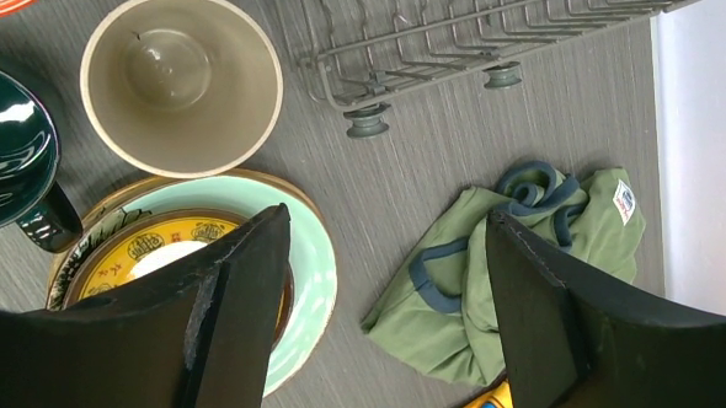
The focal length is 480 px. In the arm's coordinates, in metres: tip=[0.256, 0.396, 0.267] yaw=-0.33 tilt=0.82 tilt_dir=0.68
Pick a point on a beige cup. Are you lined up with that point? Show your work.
Beige cup: pixel (181, 74)
Spot straight below the gripper: (228, 123)
Error right in the image ≈ -0.030 m
Error up in the image ≈ 0.037 m
Image right, in the arm's axes = (cos(yaw), sin(yaw)) = (cos(-0.33), sin(-0.33)) = (0.946, -0.324)
Image up, in the arm's axes = (-sin(yaw), cos(yaw)) = (0.324, 0.946)
Move = error right · image right + error up · image up = -0.030 · (0.946, -0.324) + 0.037 · (0.324, 0.946) = (-0.016, 0.045) m
New position = tip + move = (0.256, 0.396) + (-0.016, 0.045) = (0.240, 0.441) m
Distance to move = √((-0.016)² + 0.045²) = 0.048 m
Lined up (within 0.02 m)? 0.048 ≥ 0.02, so no
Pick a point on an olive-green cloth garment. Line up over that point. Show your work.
Olive-green cloth garment: pixel (433, 320)
Spot straight below the gripper: (228, 123)
Error right in the image ≈ 0.180 m
Error up in the image ≈ -0.204 m
Image right, in the arm's axes = (cos(yaw), sin(yaw)) = (cos(-0.33), sin(-0.33)) = (0.946, -0.324)
Image up, in the arm's axes = (-sin(yaw), cos(yaw)) = (0.324, 0.946)
Move = error right · image right + error up · image up = 0.180 · (0.946, -0.324) + (-0.204) · (0.324, 0.946) = (0.104, -0.251) m
New position = tip + move = (0.256, 0.396) + (0.104, -0.251) = (0.360, 0.145) m
Distance to move = √(0.104² + (-0.251)²) = 0.272 m
Lined up to begin with (within 0.02 m)? 0.272 ≥ 0.02, so no
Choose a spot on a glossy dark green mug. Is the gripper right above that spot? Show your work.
Glossy dark green mug: pixel (33, 202)
Spot straight below the gripper: (228, 123)
Error right in the image ≈ -0.112 m
Error up in the image ≈ -0.022 m
Image right, in the arm's axes = (cos(yaw), sin(yaw)) = (cos(-0.33), sin(-0.33)) = (0.946, -0.324)
Image up, in the arm's axes = (-sin(yaw), cos(yaw)) = (0.324, 0.946)
Move = error right · image right + error up · image up = -0.112 · (0.946, -0.324) + (-0.022) · (0.324, 0.946) = (-0.113, 0.015) m
New position = tip + move = (0.256, 0.396) + (-0.113, 0.015) = (0.143, 0.411) m
Distance to move = √((-0.113)² + 0.015²) = 0.114 m
Lined up (within 0.02 m)? 0.114 ≥ 0.02, so no
